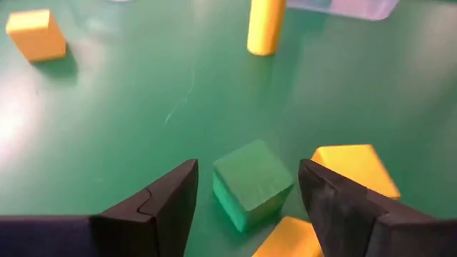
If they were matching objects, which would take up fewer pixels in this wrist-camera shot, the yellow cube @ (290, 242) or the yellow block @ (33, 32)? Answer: the yellow block
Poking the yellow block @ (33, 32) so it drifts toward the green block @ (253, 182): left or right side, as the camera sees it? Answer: left
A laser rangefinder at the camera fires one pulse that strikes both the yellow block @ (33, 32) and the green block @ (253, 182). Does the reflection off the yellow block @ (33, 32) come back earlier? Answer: no
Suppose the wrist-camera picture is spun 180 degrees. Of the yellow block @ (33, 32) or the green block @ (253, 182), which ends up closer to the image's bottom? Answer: the yellow block
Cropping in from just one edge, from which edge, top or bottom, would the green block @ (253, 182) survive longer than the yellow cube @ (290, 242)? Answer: bottom
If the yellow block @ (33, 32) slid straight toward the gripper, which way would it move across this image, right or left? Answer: right
